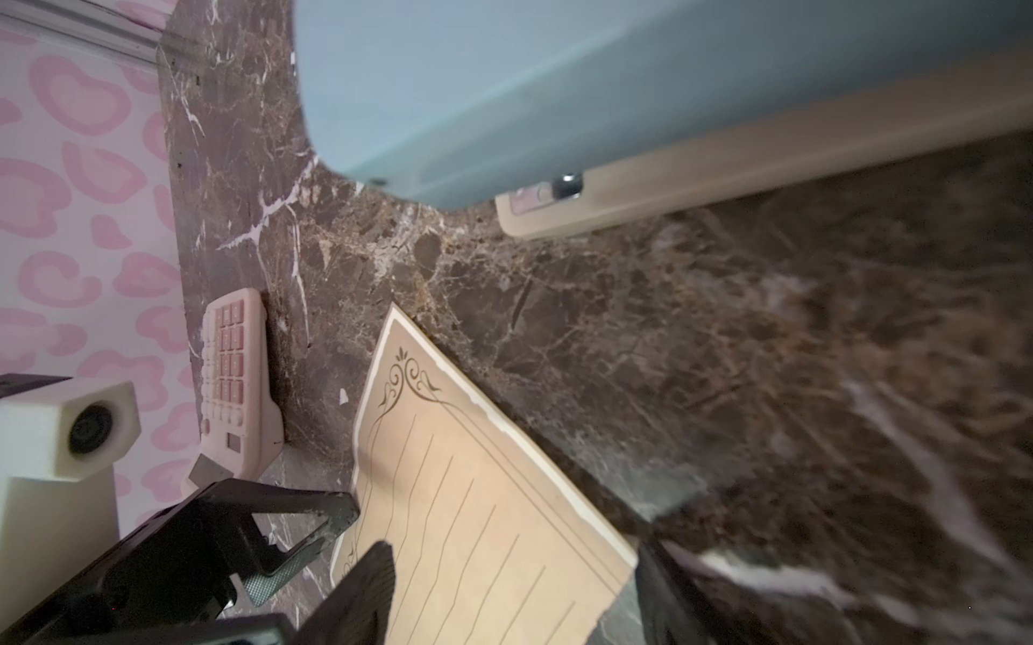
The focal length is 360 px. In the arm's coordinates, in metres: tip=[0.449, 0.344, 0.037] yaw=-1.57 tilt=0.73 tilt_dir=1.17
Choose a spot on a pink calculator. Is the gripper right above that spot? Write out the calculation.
Pink calculator: at (237, 385)
Spot straight below the gripper: (558, 483)
Offset right in the picture ≈ -0.234 m
Offset up in the picture ≈ -0.018 m (measured in the arm's xy plane; from this camera angle, the point appears above the landing spot)
Picture right, in the arm's axes = (cos(yaw), sin(yaw)) = (cos(-1.57), sin(-1.57)) = (0.001, -1.000)
Picture up, in the arm's axes = (-sin(yaw), cos(yaw)) = (1.000, 0.001)
Move = offset right × picture right + offset up × picture up = -0.234 × (0.001, -1.000) + (-0.018) × (1.000, 0.001) = (-0.018, 0.234) m
Goal = tip + move = (0.449, 0.344) + (-0.018, 0.234) = (0.431, 0.578) m
Distance to move = √((-0.018)² + 0.234²) = 0.235 m
Lined up (within 0.02 m)? 0.235 ≥ 0.02, so no
